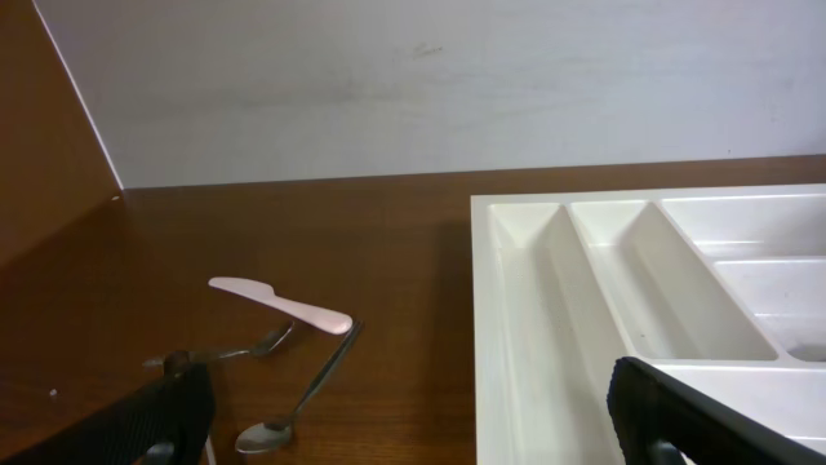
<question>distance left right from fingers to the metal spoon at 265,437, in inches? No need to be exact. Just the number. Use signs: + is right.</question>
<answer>-4</answer>
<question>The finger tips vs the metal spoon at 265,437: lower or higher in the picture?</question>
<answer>higher</answer>
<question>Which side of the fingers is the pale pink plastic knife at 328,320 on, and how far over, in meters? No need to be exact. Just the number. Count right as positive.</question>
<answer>-0.07</answer>
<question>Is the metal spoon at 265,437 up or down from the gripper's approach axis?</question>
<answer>down</answer>
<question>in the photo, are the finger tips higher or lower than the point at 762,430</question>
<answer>higher</answer>
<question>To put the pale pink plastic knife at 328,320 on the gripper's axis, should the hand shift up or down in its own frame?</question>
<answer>down</answer>
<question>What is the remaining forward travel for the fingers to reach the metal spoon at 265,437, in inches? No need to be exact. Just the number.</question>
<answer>4</answer>
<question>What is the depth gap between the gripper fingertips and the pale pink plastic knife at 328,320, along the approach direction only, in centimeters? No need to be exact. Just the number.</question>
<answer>22</answer>
